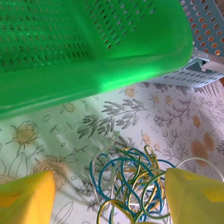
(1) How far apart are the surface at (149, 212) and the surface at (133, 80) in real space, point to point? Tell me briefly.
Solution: Best guess: 14.0 cm.
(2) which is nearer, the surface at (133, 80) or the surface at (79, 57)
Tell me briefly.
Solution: It's the surface at (133, 80).
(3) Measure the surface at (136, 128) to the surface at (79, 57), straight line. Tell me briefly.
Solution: Somewhere around 10.5 cm.
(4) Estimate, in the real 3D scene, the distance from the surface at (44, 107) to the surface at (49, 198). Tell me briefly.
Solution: Roughly 4.9 cm.
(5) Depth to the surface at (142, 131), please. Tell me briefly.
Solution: Maybe 22.1 cm.
